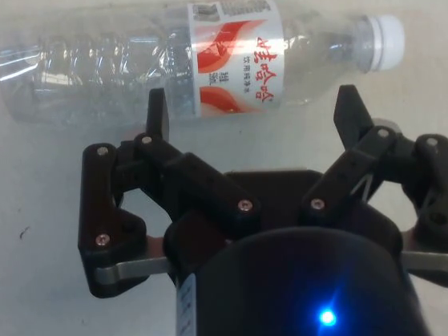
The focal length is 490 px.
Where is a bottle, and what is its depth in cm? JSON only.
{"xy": [245, 54], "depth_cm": 25.5}
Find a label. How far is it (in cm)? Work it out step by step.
Location: (236, 33)
Edges: (192, 59), (283, 52)
Size in the image = √((283 − 192)² + (59 − 52)²) = 91 px
Actual size ≈ 4.7 cm
Distance = focal length × actual size ÷ size in the image = 490 × 4.7 ÷ 91 = 25.3 cm
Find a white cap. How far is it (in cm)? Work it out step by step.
Location: (388, 27)
Edges: (386, 15), (388, 69)
Size in the image = √((388 − 386)² + (69 − 15)²) = 54 px
Actual size ≈ 3.0 cm
Distance = focal length × actual size ÷ size in the image = 490 × 3.0 ÷ 54 = 27.2 cm
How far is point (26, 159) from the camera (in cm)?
36.2
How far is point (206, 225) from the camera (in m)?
0.141
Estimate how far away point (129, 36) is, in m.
0.257
